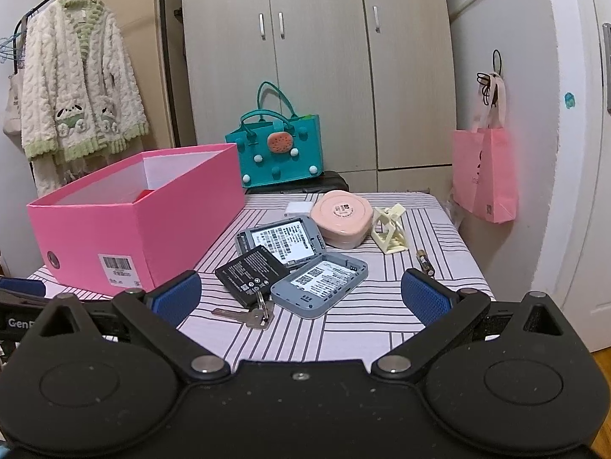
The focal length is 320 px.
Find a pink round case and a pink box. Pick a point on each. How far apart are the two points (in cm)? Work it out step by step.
Pink round case: pixel (343, 217), depth ≈ 36.0 cm
Pink box: pixel (97, 228), depth ≈ 25.8 cm
Difference in the image plane ≈ 24.5 cm
Depth difference = 36.0 - 25.8 = 10.2 cm
Distance = √(difference in the image plane² + depth difference²) = √(24.5² + 10.2²) = 26.5 cm
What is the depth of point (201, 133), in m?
1.197
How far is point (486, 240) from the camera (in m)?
0.901
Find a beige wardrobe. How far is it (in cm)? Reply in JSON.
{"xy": [327, 4], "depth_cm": 98.2}
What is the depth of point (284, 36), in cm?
104.0
